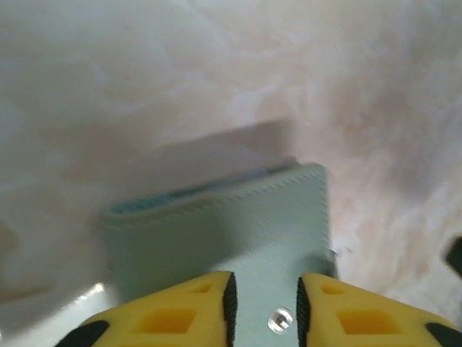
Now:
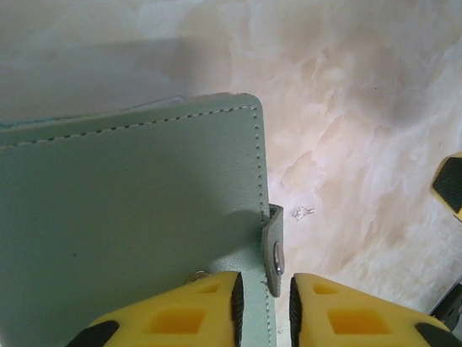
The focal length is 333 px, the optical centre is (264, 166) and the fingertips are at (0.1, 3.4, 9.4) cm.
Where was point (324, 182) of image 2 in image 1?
[361, 225]
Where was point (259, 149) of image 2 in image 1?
[323, 205]
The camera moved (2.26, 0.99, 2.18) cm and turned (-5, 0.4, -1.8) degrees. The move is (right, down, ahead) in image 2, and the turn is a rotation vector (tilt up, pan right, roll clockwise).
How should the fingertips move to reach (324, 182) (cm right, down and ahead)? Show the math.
Match in image 1: (361, 225)
Lens distortion: small
Without the rotation = (361, 225) rotated by (5, -0.4, 1.8) degrees = (356, 198)
Disparity in x = 356 - 324 = 32 px
Pixels from centre = 356 - 264 = 92 px
Depth = (focal length · move right - pixels from centre · move ahead) / disparity = (333 · 2.26 - 92 · 2.18) / 32 = (752.58 - 200.56) / 32 = 552.02 / 32 = 17.3 cm
Right of the camera = (x - centre x) · depth / focal length = (324 - 264) · 17.3 / 333 = 3.1 cm
Down from the camera = (y - centre y) · depth / focal length = (182 - 166) · 17.3 / 333 = 0.8 cm
From the fingertips = (right, down, depth) - fingertips = (3.1, 0.8, 17.3) - (0.1, 3.4, 9.4) = (3.0, -2.6, 7.9) cm
Would the fingertips close on that exact spot? no
